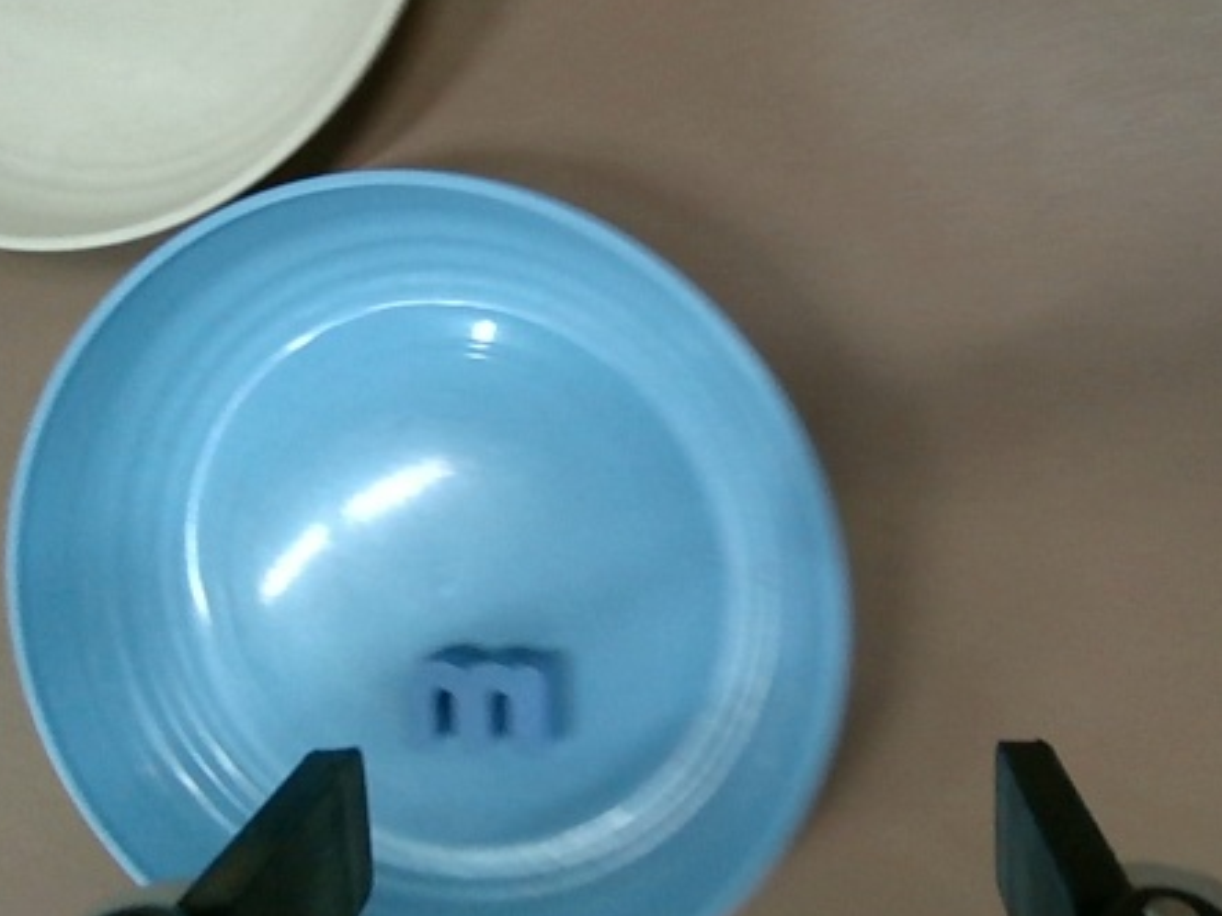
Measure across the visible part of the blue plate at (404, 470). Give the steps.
Actual size ~ 19.7 cm
Edge pixels: (65, 359), (802, 820)
Apparent size = sqrt((802 - 65)**2 + (820 - 359)**2) = 869 px
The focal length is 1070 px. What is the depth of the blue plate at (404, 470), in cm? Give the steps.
Depth = focal length * actual size / apparent size = 1070 * 19.7 / 869 = 24.3 cm
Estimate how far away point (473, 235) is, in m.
0.238
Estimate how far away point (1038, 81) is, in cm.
23.7
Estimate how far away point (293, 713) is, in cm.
26.7
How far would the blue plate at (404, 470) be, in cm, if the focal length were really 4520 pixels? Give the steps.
Depth = focal length * actual size / apparent size = 4520 * 19.7 / 869 = 102.5 cm
